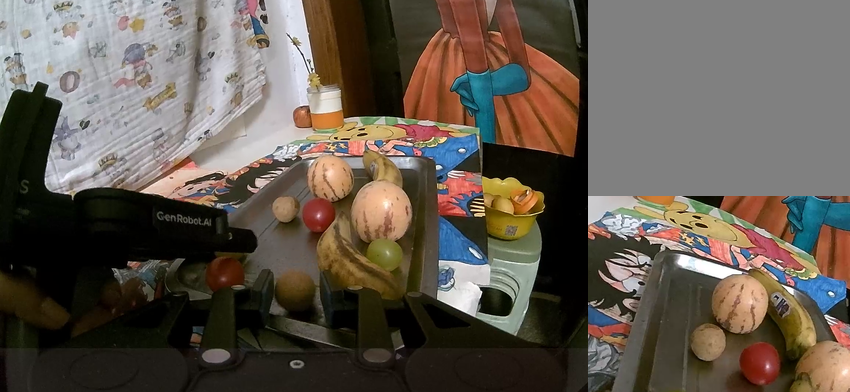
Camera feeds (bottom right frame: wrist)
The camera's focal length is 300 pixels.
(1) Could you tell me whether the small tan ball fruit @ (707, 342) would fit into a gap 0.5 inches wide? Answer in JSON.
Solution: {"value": false}
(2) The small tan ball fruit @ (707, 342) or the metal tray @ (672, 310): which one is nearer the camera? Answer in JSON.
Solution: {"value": "small tan ball fruit"}
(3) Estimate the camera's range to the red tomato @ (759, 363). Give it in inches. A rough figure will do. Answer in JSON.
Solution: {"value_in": 8}
